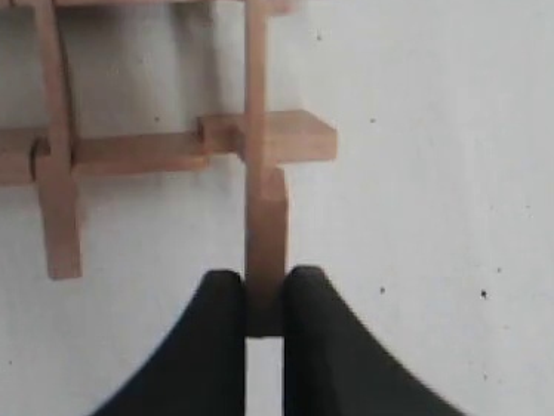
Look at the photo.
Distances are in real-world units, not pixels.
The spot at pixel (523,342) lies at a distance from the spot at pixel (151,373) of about 14.0 cm.
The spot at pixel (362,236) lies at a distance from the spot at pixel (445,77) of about 4.2 cm.
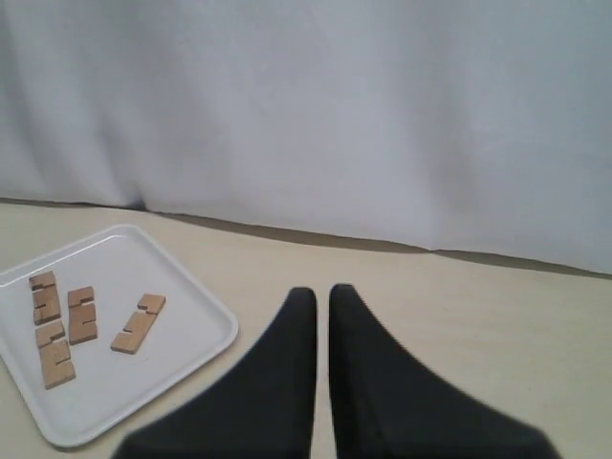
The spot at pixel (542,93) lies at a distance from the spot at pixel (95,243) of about 56.0 cm.
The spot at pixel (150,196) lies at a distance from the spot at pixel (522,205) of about 48.6 cm.
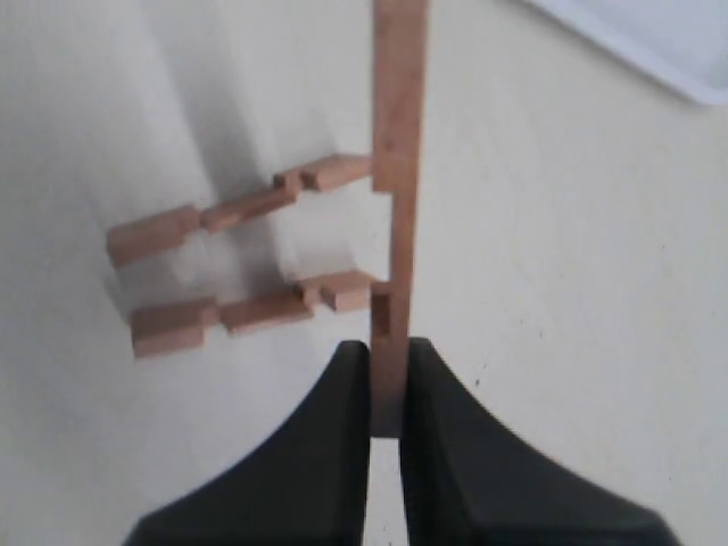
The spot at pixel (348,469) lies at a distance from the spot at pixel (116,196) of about 12.5 cm.
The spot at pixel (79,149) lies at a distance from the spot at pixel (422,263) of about 12.0 cm.
